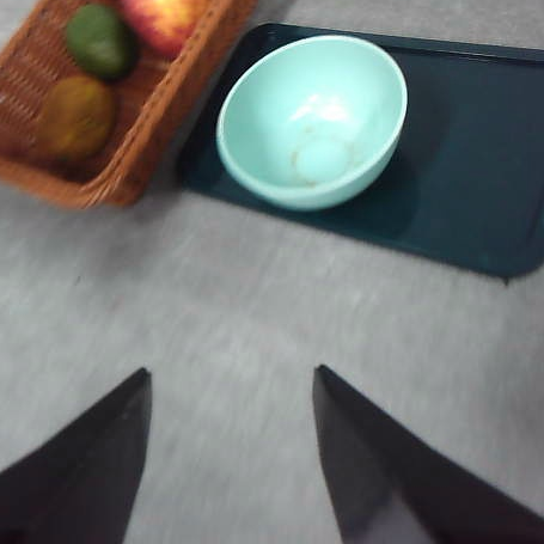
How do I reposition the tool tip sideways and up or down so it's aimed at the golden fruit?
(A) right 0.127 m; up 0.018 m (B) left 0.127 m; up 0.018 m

B

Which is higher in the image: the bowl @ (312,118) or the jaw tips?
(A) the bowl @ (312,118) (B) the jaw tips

A

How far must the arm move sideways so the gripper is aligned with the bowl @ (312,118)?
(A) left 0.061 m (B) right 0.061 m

B

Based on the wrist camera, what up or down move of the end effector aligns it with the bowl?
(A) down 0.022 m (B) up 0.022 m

B

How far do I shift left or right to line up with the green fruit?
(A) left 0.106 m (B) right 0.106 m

A

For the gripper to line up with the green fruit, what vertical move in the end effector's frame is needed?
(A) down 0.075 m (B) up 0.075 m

B

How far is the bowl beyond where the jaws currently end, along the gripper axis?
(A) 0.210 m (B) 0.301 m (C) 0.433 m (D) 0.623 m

B

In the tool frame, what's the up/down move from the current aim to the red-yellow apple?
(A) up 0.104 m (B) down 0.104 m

A

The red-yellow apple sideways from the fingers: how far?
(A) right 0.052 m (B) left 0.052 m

B

